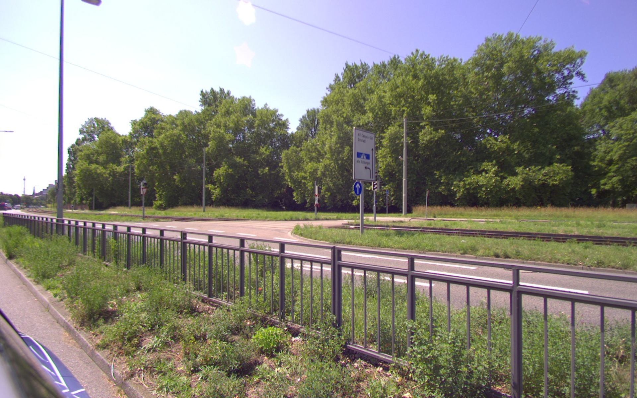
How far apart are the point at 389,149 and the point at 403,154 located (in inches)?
76.7

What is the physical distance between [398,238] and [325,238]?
308cm

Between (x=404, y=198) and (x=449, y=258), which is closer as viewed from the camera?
(x=449, y=258)

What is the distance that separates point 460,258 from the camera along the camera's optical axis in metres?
10.1

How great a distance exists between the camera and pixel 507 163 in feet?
127

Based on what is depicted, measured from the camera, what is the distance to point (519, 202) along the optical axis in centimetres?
3875

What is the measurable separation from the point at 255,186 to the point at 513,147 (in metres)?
42.7

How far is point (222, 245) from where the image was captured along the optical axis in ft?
42.0

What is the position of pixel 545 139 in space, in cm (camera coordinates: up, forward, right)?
(672, 3928, 2757)

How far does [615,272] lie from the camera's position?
7732mm

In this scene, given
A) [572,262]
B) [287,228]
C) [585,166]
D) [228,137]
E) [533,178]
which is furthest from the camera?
[228,137]

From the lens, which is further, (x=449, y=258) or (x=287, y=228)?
(x=287, y=228)

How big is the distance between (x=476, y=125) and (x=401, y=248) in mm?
38833

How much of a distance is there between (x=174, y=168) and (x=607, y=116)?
77993 mm

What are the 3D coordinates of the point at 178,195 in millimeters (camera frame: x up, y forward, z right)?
(519, 68071, -27670)

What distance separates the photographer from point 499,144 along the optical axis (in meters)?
38.7

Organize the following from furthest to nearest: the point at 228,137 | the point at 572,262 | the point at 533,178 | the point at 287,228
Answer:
the point at 228,137
the point at 533,178
the point at 287,228
the point at 572,262

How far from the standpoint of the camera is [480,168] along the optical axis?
39.0 metres

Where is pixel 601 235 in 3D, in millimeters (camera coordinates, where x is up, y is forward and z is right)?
(-1650, 14838, 12879)

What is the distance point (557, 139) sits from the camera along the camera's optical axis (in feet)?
135

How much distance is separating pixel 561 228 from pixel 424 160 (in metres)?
32.2

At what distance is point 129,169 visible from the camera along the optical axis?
70.7 metres
